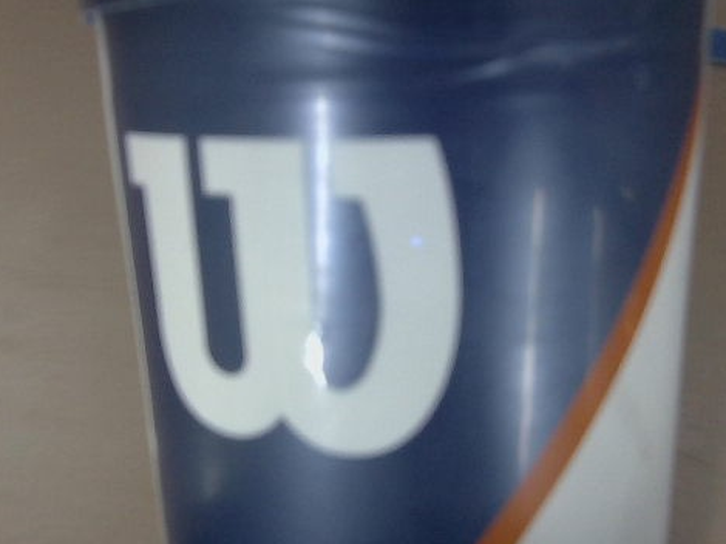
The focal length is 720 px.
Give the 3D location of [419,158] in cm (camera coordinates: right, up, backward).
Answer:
(0.7, 1.4, -8.6)

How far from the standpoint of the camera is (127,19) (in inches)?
3.55

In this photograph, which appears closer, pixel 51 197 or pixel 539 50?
pixel 539 50

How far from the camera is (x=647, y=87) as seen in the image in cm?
9.6

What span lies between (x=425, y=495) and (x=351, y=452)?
0.011m

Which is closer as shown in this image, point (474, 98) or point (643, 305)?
point (474, 98)

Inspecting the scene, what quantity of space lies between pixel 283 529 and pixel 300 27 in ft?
0.212

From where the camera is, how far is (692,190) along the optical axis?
0.579 feet

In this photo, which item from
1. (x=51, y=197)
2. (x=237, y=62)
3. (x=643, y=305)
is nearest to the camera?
(x=237, y=62)

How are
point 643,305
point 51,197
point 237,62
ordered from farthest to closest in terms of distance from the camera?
point 51,197 → point 643,305 → point 237,62

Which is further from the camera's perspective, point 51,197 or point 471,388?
point 51,197

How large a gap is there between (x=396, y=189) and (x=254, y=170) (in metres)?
0.017

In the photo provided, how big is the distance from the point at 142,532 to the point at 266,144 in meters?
0.167

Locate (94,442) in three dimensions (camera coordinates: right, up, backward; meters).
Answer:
(-0.079, -0.050, -0.208)

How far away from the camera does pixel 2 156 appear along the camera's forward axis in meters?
0.193

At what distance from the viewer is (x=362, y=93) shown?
8.5 cm

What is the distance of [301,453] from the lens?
9.2 centimetres

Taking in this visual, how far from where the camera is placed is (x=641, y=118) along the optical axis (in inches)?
3.78

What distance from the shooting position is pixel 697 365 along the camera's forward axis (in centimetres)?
21.0

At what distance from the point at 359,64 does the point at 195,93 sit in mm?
21

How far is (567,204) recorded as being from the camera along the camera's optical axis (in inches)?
3.64

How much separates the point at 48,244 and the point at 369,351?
0.142m

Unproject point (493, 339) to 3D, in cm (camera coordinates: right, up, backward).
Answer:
(1.6, -0.8, -9.1)
